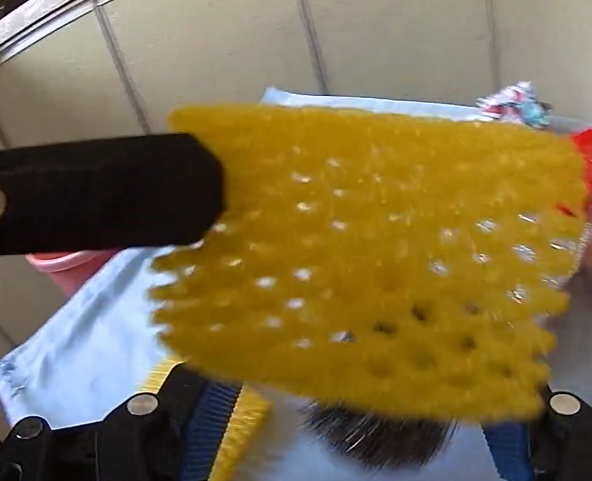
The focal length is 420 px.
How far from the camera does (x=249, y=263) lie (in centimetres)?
6.6

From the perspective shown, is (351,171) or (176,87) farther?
(176,87)

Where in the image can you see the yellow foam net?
(351, 254)

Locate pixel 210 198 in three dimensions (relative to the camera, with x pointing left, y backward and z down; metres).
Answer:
(0.014, -0.066, -0.007)

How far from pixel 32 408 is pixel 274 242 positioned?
0.295m

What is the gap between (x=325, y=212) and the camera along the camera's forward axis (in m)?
0.063

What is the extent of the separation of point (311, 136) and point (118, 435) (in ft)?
0.213

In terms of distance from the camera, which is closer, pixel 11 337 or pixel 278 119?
pixel 278 119

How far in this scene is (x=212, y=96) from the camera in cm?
82.2

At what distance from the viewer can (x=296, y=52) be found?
2.540ft

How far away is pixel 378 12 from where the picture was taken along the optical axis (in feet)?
2.388

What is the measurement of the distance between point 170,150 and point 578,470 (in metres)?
0.086

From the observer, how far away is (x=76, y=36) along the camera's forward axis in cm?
70.5

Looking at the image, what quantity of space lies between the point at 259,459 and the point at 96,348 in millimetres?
165

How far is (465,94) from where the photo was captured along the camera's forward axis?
0.847 meters

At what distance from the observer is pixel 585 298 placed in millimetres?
196

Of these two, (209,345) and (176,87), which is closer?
(209,345)

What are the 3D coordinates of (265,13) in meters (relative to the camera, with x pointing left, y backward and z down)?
(0.070, -0.722, -0.432)
